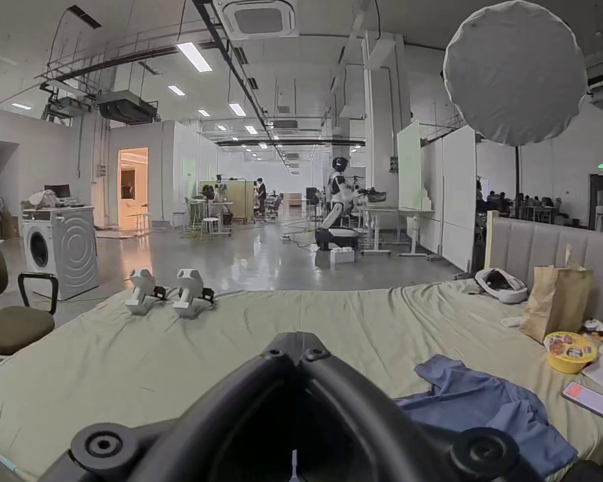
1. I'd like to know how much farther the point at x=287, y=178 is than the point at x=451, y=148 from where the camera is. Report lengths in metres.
4.32 m.
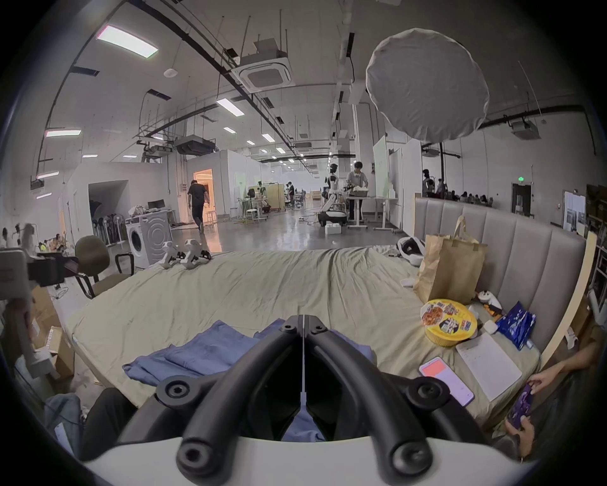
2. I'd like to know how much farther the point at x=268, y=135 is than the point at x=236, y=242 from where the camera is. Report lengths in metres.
3.01 m.
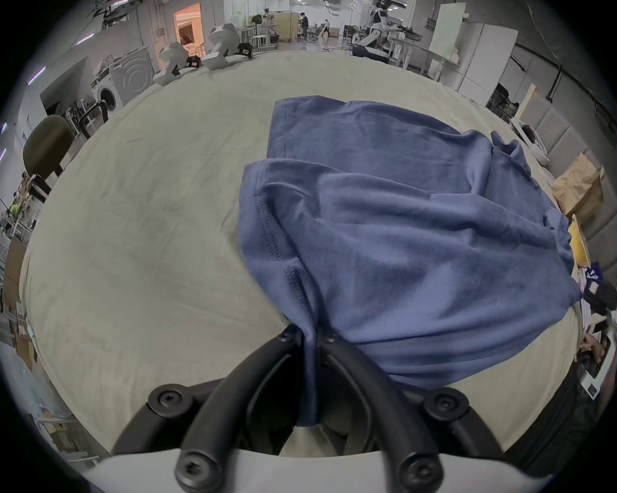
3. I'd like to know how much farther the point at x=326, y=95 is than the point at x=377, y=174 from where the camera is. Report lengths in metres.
0.07 m.
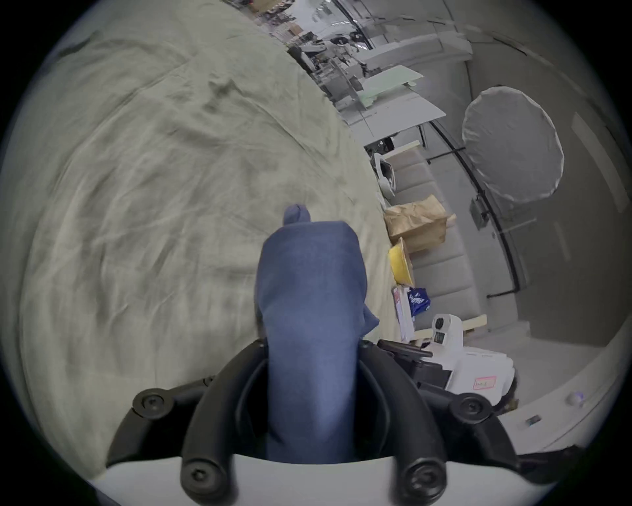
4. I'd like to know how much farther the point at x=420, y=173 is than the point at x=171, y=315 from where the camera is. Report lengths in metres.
0.90 m.
